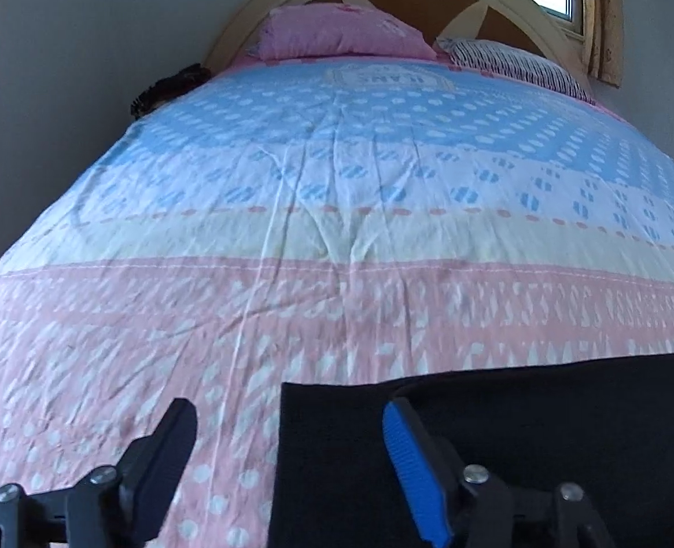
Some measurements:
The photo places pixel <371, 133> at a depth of 44.9 cm.
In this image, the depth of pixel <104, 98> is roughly 127.6 cm.
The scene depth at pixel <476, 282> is 23.7 cm.
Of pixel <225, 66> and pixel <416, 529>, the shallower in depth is pixel <416, 529>.
